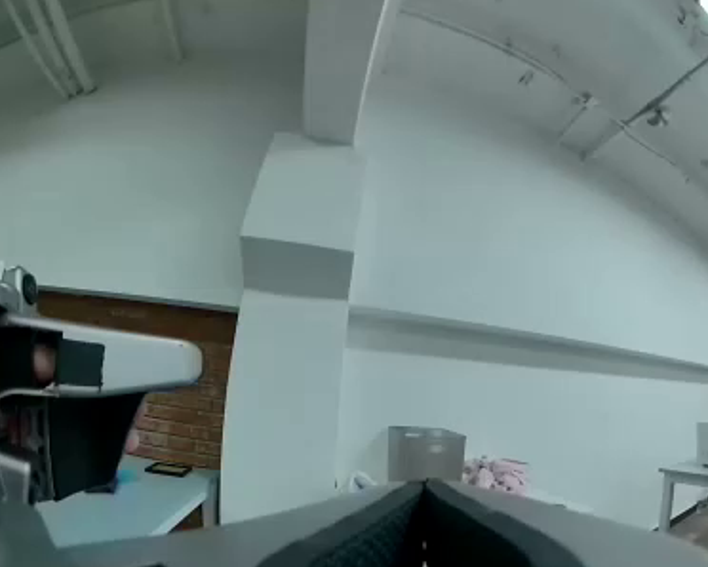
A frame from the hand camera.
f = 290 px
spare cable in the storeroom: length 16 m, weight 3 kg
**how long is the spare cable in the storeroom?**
The spare cable is 16 m long.

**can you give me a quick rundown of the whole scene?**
It's an indoor room with tall white walls, a white pillar near the middle and pipes along the ceiling. There's a patch of brick and a pale table at lower left, with a grey bin-like container and some pink items low down right of the pillar. Parts of a gripper or robot hardware show at the left and bottom edges.

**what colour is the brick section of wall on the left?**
It's reddish-brown.

**Need depth of the spot at (429,451) from the camera. Measure in metres. Return JSON.**
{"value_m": 0.79}

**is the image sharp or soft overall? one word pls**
Soft

